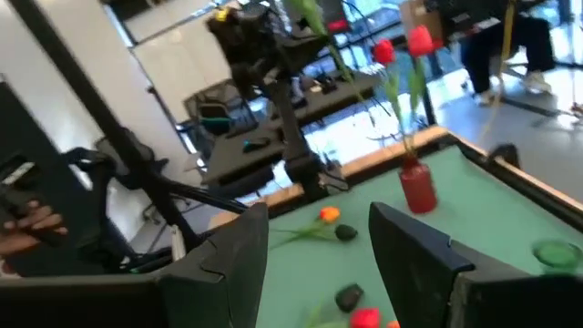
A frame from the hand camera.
Input: Give the range difference of the spot at (472, 80) relative to the spot at (196, 120). (Unit: m) Format: JSON
Output: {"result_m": 0.42}
Input: From this vantage point, how far off is the spot at (279, 43), in m? Format: JSON
Output: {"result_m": 0.46}
Input: At what distance from the camera does the spot at (31, 65) appear, in m? Format: JSON
Output: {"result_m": 2.92}
Input: What's the depth of the spot at (511, 15) in this frame, in m? Format: JSON
Output: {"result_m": 1.97}
Input: Find the distance between the spot at (366, 35) and the spot at (31, 65). (Unit: m) Format: JSON
Output: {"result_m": 3.59}
Input: Which one is less deep in the scene, the spot at (225, 202) or the spot at (366, 35)? Format: JSON
Output: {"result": "spot at (225, 202)"}
